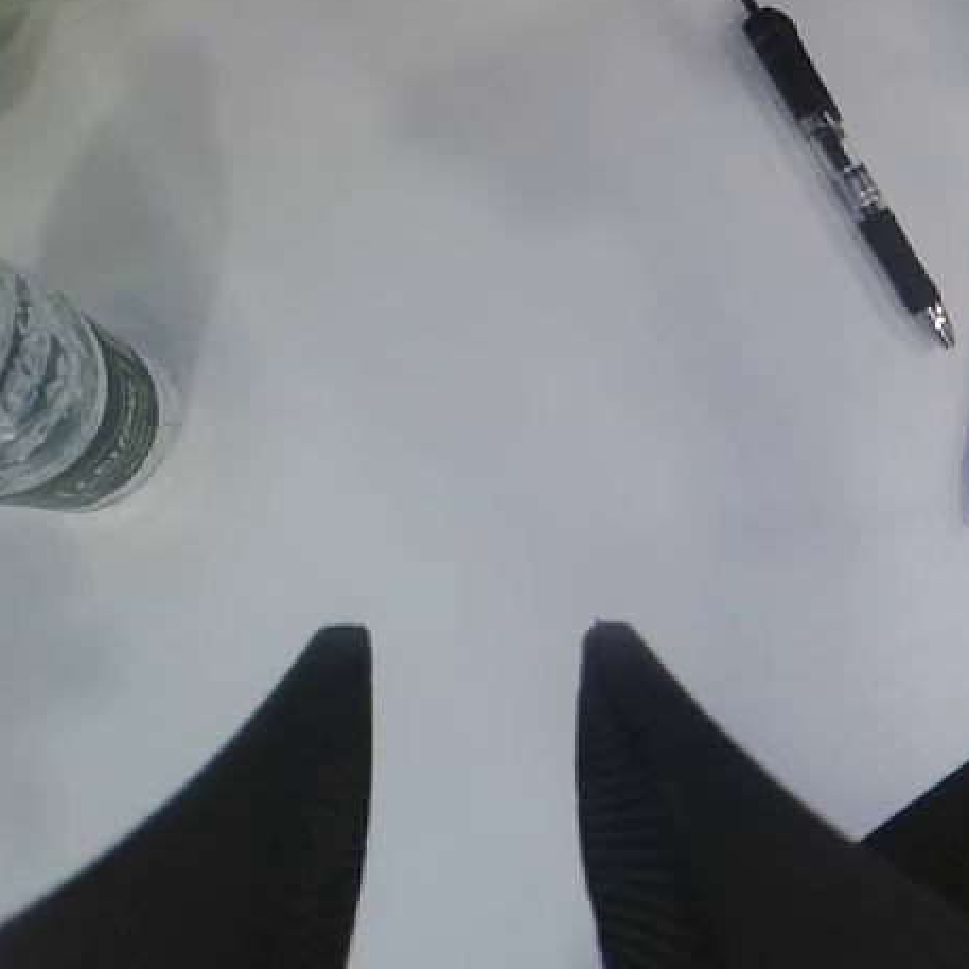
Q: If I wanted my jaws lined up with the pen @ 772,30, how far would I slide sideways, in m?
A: 0.111 m to the right
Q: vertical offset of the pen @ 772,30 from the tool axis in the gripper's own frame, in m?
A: 0.069 m up
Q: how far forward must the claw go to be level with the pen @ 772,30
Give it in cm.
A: ~30.9 cm
